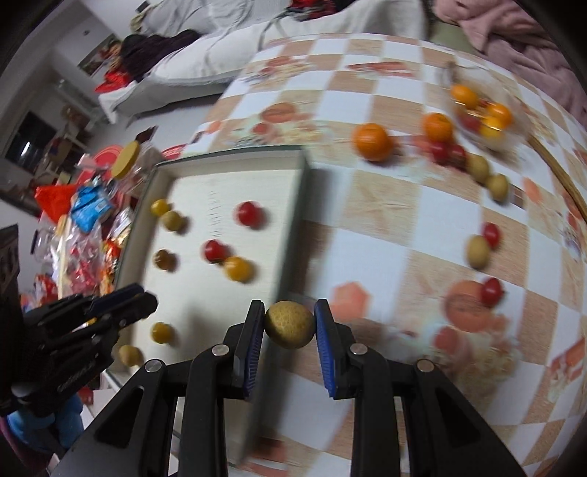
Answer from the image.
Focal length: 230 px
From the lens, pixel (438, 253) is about 16 cm away.
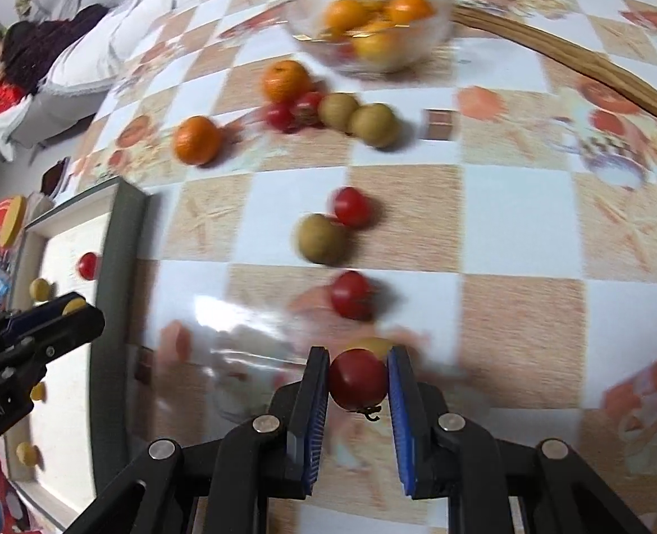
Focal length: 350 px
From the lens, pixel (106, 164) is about 31 cm away.
